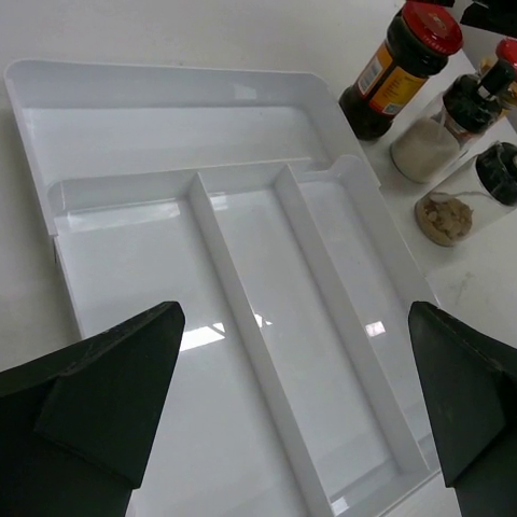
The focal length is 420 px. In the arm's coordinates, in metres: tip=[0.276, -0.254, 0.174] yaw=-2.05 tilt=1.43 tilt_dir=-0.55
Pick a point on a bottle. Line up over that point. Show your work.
Bottle: pixel (424, 35)
Going straight down, the gripper lands at: (189, 401)
Gap right in the image: about 0.129 m
Gap up in the image: about 0.296 m
Image right, in the arm's axes = (cos(yaw), sin(yaw)) = (cos(-2.05), sin(-2.05)) = (-0.461, -0.887)
Image up, in the arm's axes = (-sin(yaw), cos(yaw)) = (0.887, -0.461)
Move = gap right * image right + gap up * image up = 0.129 * (-0.461, -0.887) + 0.296 * (0.887, -0.461) = (0.203, -0.251) m
New position = tip + move = (0.276, -0.254) + (0.203, -0.251) = (0.479, -0.505) m
Distance to move = sqrt(0.203^2 + (-0.251)^2) = 0.323 m
Lined up before moving (within 0.02 m)? 0.323 >= 0.02, so no
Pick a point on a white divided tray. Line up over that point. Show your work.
White divided tray: pixel (211, 191)
Going straight down, the gripper lands at: (189, 401)
Gap right in the image: about -0.009 m, ignoring height (the point only appears right of the landing spot because of the viewpoint)
Gap up in the image: about 0.162 m
Image right, in the arm's axes = (cos(yaw), sin(yaw)) = (cos(-2.05), sin(-2.05)) = (-0.461, -0.887)
Image up, in the arm's axes = (-sin(yaw), cos(yaw)) = (0.887, -0.461)
Move = gap right * image right + gap up * image up = -0.009 * (-0.461, -0.887) + 0.162 * (0.887, -0.461) = (0.148, -0.067) m
New position = tip + move = (0.276, -0.254) + (0.148, -0.067) = (0.424, -0.321) m
Distance to move = sqrt(0.148^2 + (-0.067)^2) = 0.162 m
Lined up before moving (within 0.02 m)? 0.162 >= 0.02, so no
